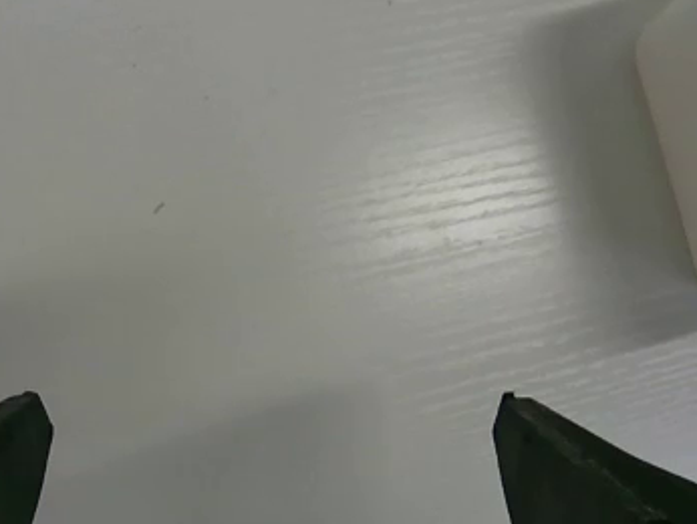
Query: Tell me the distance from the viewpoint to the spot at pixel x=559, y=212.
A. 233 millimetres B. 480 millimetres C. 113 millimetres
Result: A
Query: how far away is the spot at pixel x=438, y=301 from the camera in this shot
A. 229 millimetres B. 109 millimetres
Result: A
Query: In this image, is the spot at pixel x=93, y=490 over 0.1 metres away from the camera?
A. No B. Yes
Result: B
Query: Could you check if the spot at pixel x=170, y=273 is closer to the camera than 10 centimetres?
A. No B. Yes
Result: A
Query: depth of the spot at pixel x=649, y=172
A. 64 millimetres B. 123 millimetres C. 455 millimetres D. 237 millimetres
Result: D
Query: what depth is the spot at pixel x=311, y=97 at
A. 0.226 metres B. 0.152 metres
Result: A
